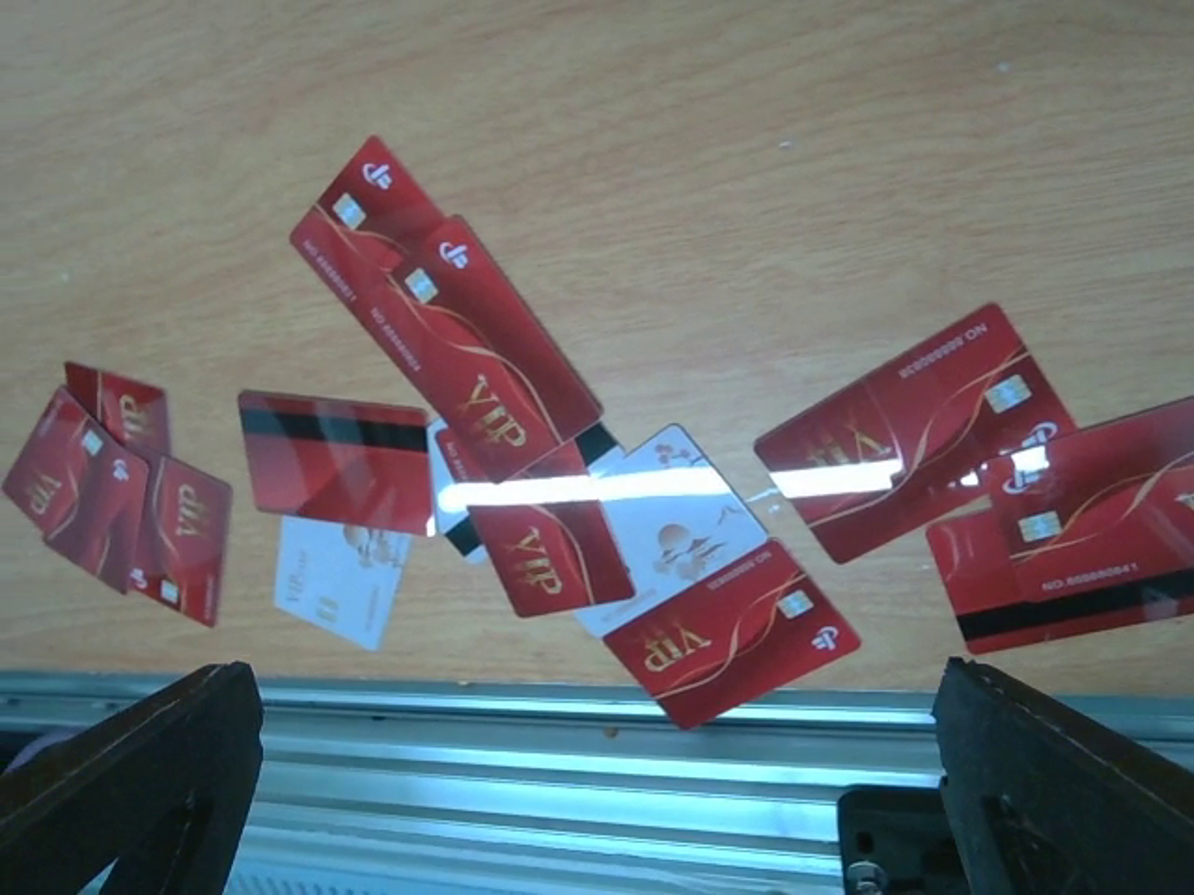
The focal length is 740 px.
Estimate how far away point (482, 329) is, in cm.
25.8
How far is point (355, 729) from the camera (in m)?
0.36
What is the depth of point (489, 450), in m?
0.28
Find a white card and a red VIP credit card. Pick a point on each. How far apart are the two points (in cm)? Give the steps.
White card: pixel (338, 578), depth ~ 32.1 cm
Red VIP credit card: pixel (885, 455), depth ~ 23.8 cm
Difference across the image ~ 21.4 cm
Depth difference = 32.1 - 23.8 = 8.3 cm
Straight-line distance = sqrt(difference across the image**2 + depth difference**2) = sqrt(21.4**2 + 8.3**2) = 23.0 cm
